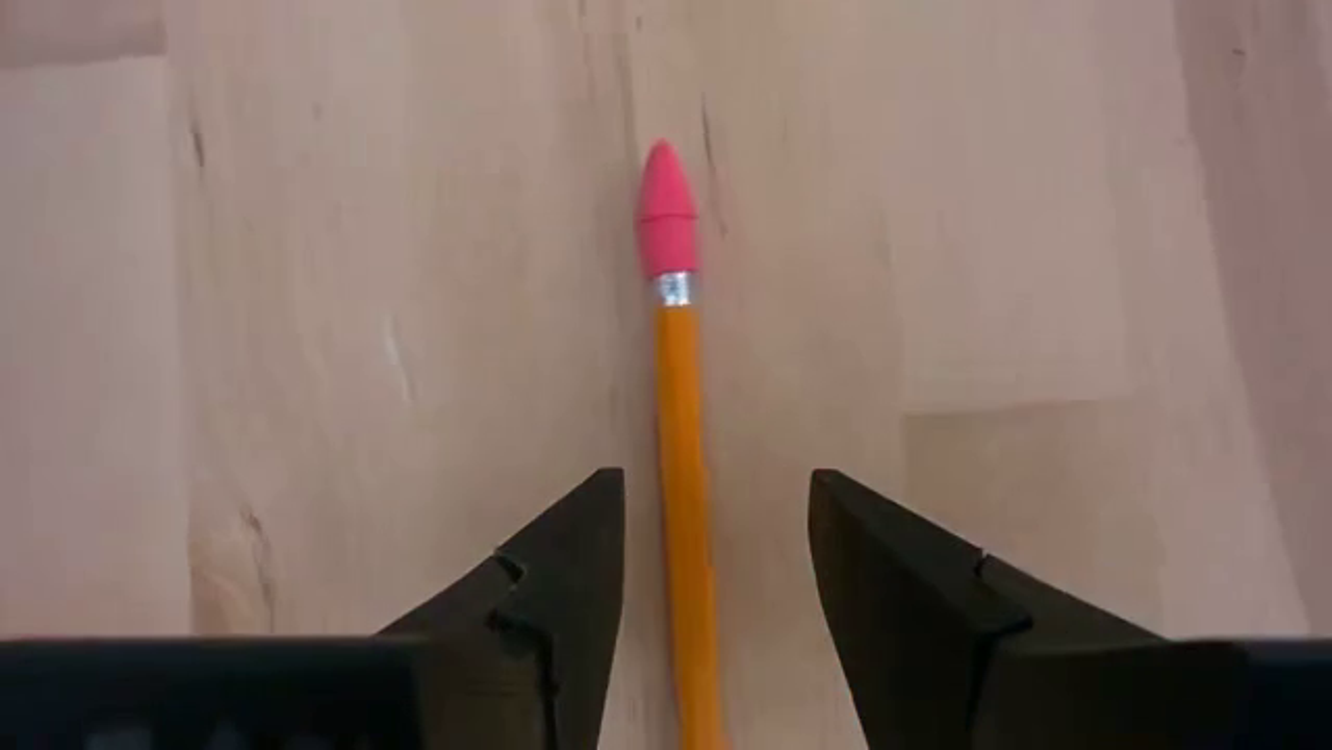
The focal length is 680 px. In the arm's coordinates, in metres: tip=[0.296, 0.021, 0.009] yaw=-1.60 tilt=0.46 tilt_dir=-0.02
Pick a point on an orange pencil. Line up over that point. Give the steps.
Orange pencil: pixel (681, 501)
Spot straight below the gripper: (719, 488)
Error right in the picture ≈ -0.007 m
Error up in the picture ≈ -0.001 m
Picture right, in the arm's axes = (cos(yaw), sin(yaw)) = (cos(-1.60), sin(-1.60)) = (-0.029, -1.000)
Picture up, in the arm's axes = (-sin(yaw), cos(yaw)) = (1.000, -0.029)
Move = error right × picture right + error up × picture up = -0.007 × (-0.029, -1.000) + (-0.001) × (1.000, -0.029) = (-0.001, 0.007) m
Goal = tip + move = (0.296, 0.021) + (-0.001, 0.007) = (0.295, 0.028) m
Distance to move = √((-0.001)² + 0.007²) = 0.007 m
Already lined up (within 0.02 m)? 0.007 < 0.02, so yes
